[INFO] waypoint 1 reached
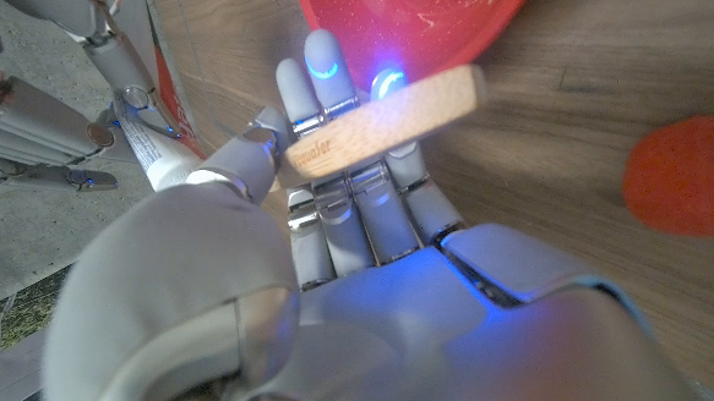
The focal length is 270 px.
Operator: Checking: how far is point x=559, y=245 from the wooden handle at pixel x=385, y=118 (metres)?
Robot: 0.151
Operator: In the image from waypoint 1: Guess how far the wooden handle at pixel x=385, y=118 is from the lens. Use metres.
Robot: 0.097
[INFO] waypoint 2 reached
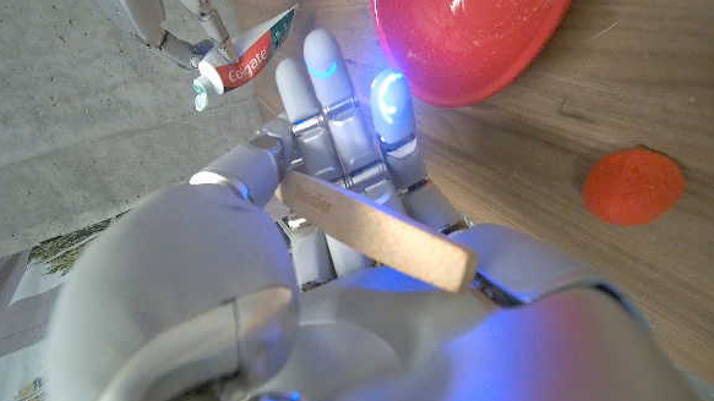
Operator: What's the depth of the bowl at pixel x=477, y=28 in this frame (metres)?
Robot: 0.229
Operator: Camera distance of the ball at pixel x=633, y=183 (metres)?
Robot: 0.156
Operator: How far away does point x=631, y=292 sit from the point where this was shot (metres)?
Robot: 0.205
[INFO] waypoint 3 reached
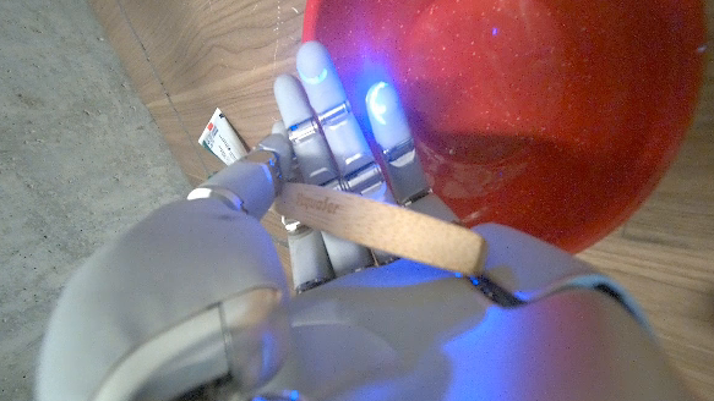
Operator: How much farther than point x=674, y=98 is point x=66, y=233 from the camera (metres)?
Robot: 0.538
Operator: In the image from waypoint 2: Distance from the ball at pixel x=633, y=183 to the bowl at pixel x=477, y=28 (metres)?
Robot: 0.151
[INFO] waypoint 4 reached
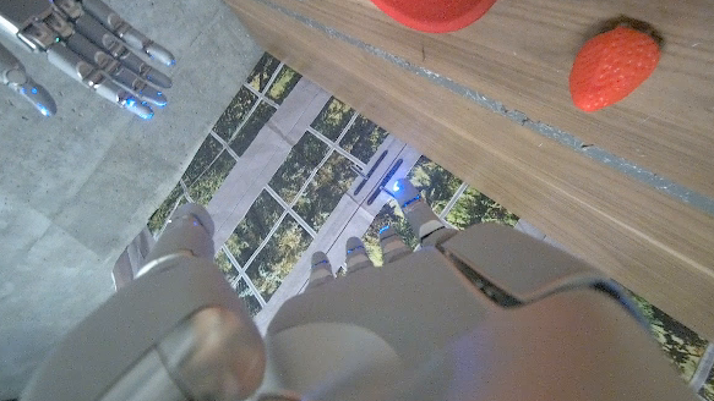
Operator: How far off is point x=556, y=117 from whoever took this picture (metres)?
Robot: 0.276
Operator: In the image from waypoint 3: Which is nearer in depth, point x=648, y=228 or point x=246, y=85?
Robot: point x=648, y=228
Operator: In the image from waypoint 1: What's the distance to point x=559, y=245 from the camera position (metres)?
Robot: 0.176
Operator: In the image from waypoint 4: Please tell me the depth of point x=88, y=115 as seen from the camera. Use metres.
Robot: 0.736
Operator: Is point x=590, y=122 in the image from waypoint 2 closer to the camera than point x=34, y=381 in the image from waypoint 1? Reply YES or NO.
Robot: YES.
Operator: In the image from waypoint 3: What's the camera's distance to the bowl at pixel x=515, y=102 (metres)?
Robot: 0.151
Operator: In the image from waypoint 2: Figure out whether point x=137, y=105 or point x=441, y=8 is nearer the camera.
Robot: point x=441, y=8
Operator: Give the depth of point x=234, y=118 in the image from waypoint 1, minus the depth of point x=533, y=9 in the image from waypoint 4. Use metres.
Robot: 0.327
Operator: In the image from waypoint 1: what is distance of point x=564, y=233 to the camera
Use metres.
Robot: 0.171
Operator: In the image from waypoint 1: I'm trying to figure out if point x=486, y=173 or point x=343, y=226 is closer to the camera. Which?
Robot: point x=343, y=226
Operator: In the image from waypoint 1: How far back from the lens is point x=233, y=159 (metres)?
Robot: 0.083
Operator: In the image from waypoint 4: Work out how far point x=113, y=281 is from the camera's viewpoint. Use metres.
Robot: 1.024
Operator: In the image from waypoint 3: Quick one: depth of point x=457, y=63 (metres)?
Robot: 0.161
